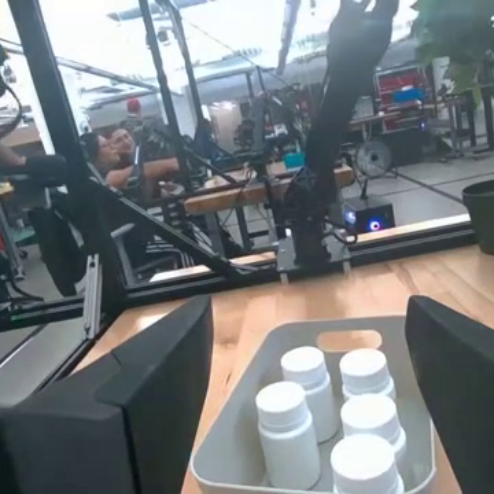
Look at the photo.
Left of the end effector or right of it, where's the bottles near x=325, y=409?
I'd say right.
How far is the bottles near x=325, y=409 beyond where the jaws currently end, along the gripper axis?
About 0.199m.
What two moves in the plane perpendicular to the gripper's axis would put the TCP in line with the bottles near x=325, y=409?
The gripper should go 0.031m right and 0.197m down.
